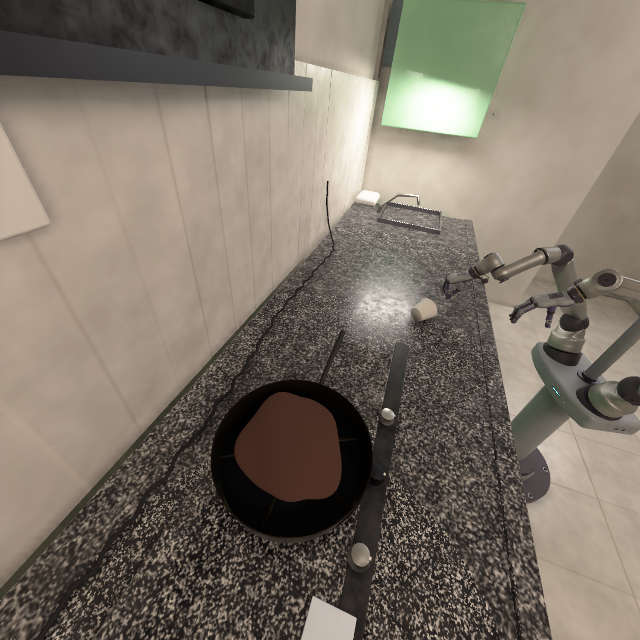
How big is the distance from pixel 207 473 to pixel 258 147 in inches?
43.88

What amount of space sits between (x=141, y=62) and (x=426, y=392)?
3.900 feet

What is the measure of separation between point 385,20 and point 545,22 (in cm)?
113.4

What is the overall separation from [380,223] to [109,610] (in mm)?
2570

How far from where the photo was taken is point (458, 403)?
1089mm

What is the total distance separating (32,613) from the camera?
0.59 meters

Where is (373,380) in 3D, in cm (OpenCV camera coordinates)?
(20.7, 23.4, 111.6)

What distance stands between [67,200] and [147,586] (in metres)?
0.81

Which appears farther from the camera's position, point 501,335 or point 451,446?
point 501,335

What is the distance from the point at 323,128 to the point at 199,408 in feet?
5.22

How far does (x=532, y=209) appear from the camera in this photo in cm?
271.2

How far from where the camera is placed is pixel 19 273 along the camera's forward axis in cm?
50.5

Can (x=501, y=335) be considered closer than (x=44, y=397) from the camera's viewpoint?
No

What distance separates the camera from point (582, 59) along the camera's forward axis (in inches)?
82.57

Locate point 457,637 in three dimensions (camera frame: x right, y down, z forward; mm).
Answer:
(293, 676, 615)

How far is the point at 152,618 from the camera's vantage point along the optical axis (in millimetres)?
586

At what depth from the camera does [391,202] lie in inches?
113.43

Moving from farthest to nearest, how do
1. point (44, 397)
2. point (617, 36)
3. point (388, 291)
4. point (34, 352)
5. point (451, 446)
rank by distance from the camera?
point (617, 36), point (388, 291), point (451, 446), point (44, 397), point (34, 352)

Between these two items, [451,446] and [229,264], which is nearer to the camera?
[451,446]

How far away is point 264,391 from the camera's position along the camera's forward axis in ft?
3.13

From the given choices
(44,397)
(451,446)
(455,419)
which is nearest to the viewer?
(44,397)

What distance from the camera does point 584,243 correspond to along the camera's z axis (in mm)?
3458

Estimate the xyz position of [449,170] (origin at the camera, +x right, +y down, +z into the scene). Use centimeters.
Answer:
(123.6, -142.7, 275.4)
